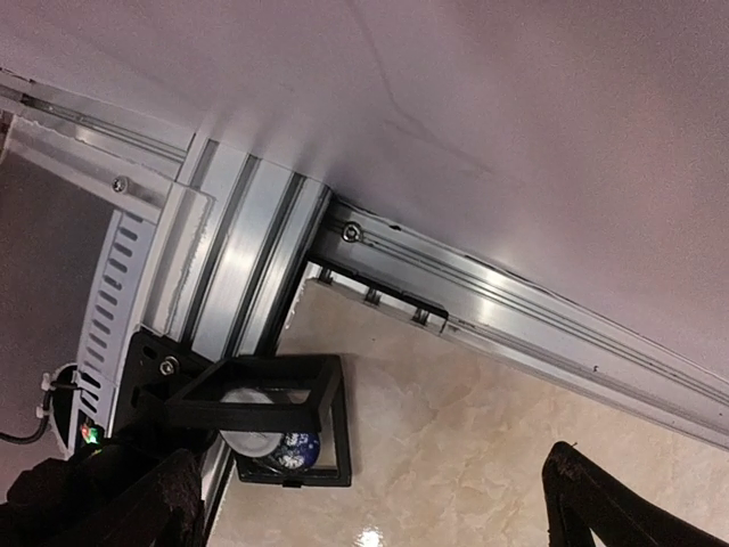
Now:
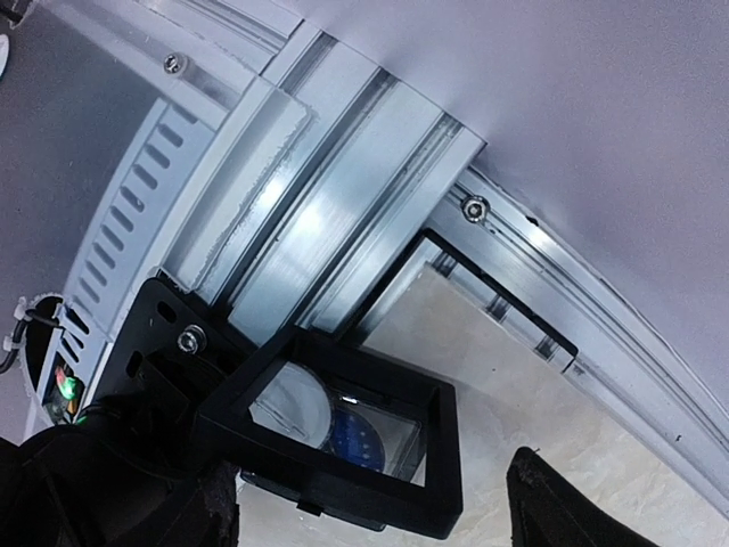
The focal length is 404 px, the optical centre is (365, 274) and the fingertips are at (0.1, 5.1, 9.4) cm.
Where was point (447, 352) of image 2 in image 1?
[335, 336]
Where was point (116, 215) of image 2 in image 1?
[104, 296]
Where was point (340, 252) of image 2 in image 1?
[250, 286]
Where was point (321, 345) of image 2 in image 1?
[246, 363]
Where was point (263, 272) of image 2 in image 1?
[206, 311]
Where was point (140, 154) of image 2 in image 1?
[111, 250]
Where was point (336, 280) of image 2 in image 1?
[255, 306]
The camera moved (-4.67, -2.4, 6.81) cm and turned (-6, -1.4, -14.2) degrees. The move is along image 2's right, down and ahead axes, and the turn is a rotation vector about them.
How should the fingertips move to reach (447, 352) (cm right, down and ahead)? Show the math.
Match in image 1: (335, 336)
Lens distortion: small
Without the rotation = (335, 336) rotated by (6, 1.4, 14.2) degrees = (336, 286)
Parallax in x = 336 - 447 = -111 px
Pixels from centre = 336 - 365 = -29 px
Depth = (focal length · move right - pixels from centre · move ahead) / parallax = (404 · (-4.67) - (-29) · 6.81) / (-111) = (-1886.68 - (-197.49)) / (-111) = -1689.19 / (-111) = 15.2 cm
Right of the camera = (x - centre x) · depth / focal length = (447 - 365) · 15.2 / 404 = 3.1 cm
Down from the camera = (y - centre y) · depth / focal length = (352 - 274) · 15.2 / 404 = 2.9 cm
Offset = (right, down, depth) - fingertips = (3.1, 2.9, 15.2) - (0.1, 5.1, 9.4) = (3.0, -2.2, 5.8) cm
If I closed now, would that point be between the fingertips? no
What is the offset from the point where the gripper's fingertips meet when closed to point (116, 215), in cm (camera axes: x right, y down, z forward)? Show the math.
Match in image 1: (104, 296)
Lens distortion: large, but it mostly cancels out here
Without the rotation = (104, 296) rotated by (6, 1.4, 14.2) degrees = (123, 191)
Parallax in y = 191 - 215 = -24 px
Pixels from centre = 191 - 274 = -83 px
Depth = (focal length · move down - pixels from centre · move ahead) / parallax = (404 · (-2.4) - (-83) · 6.81) / (-24) = (-969.6 - (-565.23)) / (-24) = -404.37 / (-24) = 16.8 cm
Right of the camera ≈ -12.0 cm
Down from the camera ≈ -2.8 cm
Offset = (right, down, depth) - fingertips = (-12.0, -2.8, 16.8) - (0.1, 5.1, 9.4) = (-12.1, -7.9, 7.4) cm
If I closed now, would that point be between the fingertips? no
